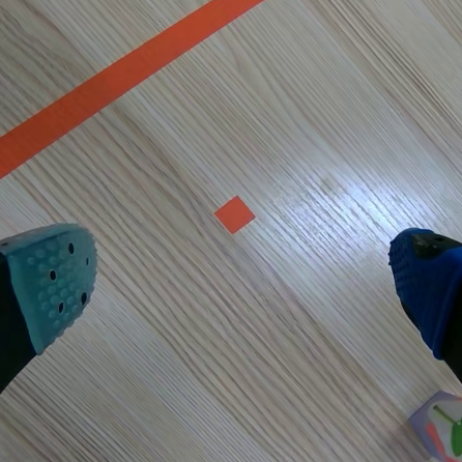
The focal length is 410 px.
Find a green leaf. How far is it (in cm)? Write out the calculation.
Position in the image: (459, 432)
Edge pixels: (459, 425), (459, 455)
Apparent span = 455 − 425 = 30 px
Actual span ≈ 1.7 cm
Distance = focal length × actual span / apparent span = 410 × 1.7 / 30 = 23.2 cm
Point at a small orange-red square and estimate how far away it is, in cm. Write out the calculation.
Position in the image: (234, 214)
Edge pixels: (223, 224), (246, 205)
Apparent span = √((246 − 223)² + (224 − 205)²) = 30 px
Actual span ≈ 1.9 cm
Distance = focal length × actual span / apparent span = 410 × 1.9 / 30 = 26.0 cm
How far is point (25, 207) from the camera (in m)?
0.24
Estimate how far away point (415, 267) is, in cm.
10.2
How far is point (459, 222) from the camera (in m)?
0.31
